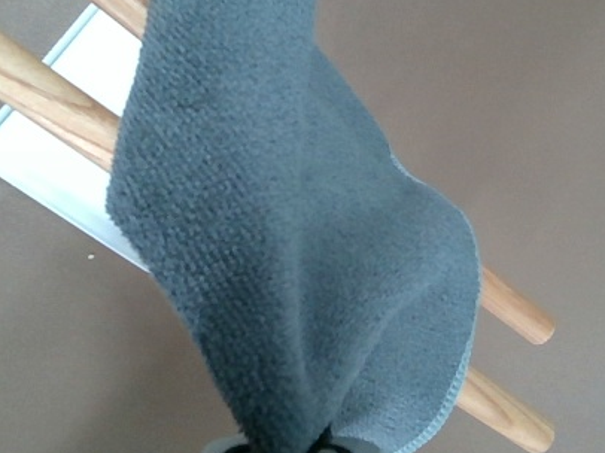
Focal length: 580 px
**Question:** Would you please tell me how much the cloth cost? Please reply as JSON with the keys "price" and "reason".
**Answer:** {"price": null, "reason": "I'm sorry, but the price can't be told from the photo."}

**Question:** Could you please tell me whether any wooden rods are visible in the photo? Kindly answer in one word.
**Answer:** Yes

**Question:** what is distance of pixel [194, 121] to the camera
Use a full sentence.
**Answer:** Relative to the camera, pixel [194, 121] sits at a depth of 5 in.

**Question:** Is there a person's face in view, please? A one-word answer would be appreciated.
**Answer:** No

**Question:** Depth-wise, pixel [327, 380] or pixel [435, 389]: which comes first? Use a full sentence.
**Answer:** Depth-wise, of pixel [327, 380] and pixel [435, 389], the nearer is pixel [327, 380].

